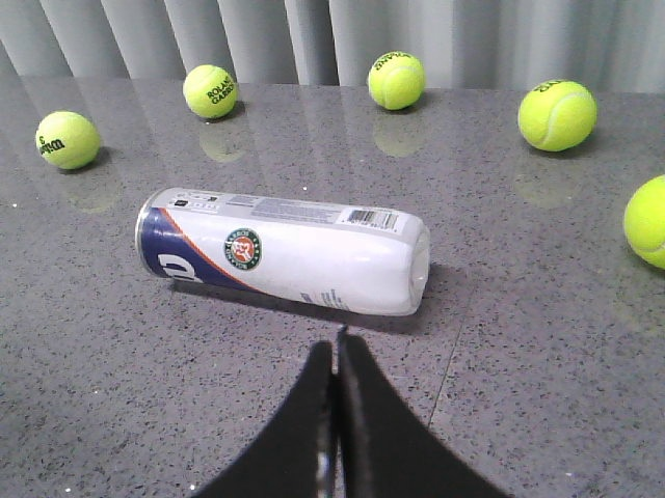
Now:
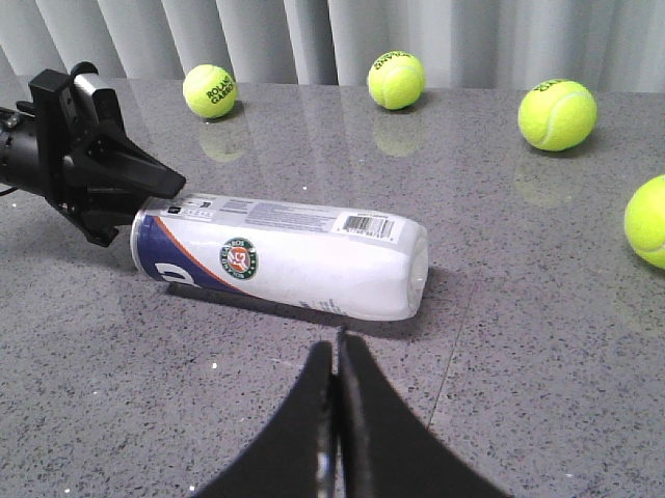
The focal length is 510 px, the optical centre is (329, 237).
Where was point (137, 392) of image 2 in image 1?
[138, 392]
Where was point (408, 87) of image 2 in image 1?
[409, 87]
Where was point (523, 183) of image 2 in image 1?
[523, 183]
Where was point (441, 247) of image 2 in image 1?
[441, 247]
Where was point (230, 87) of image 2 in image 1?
[230, 88]
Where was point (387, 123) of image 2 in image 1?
[387, 124]
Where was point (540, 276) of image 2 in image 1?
[540, 276]
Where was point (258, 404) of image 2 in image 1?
[258, 403]
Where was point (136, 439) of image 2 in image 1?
[137, 438]
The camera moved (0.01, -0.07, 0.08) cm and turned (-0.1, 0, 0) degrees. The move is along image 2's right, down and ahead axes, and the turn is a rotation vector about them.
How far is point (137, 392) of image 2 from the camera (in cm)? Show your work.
Same point in image 1: (138, 392)
Lens distortion: small
Without the rotation = (138, 392) rotated by (0.1, 0, 0) degrees = (138, 391)
Parallax in x = 138 − 137 = 1 px, too small to triangulate
Estimated depth ≈ 33.3 cm
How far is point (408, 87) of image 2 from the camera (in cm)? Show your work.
Same point in image 1: (409, 87)
Lens distortion: small
Without the rotation = (409, 87) rotated by (0.1, 0, 0) degrees = (409, 86)
Parallax in x = 409 − 408 = 1 px, too small to triangulate
Estimated depth ≈ 58.9 cm
